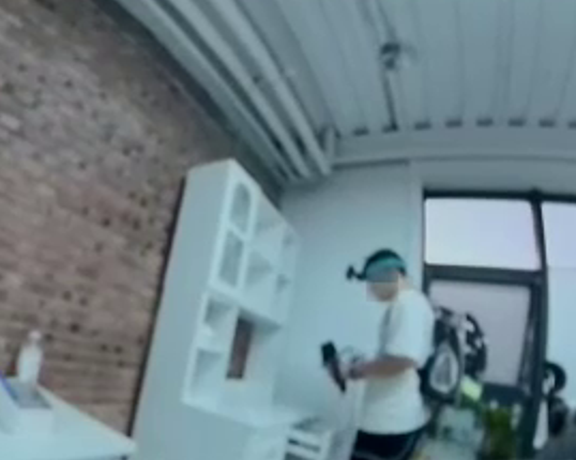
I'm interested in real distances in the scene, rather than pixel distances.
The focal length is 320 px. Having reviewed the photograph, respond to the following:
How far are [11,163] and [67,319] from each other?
23.85 inches

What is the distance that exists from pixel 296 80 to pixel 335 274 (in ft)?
4.550

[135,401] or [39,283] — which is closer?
[39,283]

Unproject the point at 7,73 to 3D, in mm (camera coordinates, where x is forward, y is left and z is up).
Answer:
(824, 883, 615)

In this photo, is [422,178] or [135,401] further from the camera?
[422,178]

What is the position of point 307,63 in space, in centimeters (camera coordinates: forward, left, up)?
(222.4, -17.3, 111.3)

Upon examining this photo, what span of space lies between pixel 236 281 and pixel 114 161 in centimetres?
78.4

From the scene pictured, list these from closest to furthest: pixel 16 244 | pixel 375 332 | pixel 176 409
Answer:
pixel 16 244
pixel 176 409
pixel 375 332

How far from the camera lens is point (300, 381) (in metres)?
2.095

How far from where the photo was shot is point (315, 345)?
2.198 metres

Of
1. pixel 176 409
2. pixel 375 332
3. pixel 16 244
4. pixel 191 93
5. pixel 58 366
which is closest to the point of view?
pixel 16 244

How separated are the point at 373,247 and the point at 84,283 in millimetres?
1978

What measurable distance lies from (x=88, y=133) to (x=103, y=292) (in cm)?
65.9

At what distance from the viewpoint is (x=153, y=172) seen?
4.823ft

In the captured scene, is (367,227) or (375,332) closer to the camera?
(375,332)

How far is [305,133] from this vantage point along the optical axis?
7.346 feet

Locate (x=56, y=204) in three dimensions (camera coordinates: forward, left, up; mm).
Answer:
(972, 803, 133)

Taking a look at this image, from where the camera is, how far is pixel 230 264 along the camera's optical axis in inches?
62.27

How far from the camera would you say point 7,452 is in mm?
296

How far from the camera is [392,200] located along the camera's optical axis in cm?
260.7

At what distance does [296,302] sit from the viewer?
236.9 cm

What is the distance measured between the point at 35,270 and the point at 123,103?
0.859 metres

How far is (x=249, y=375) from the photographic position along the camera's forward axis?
203.0 centimetres
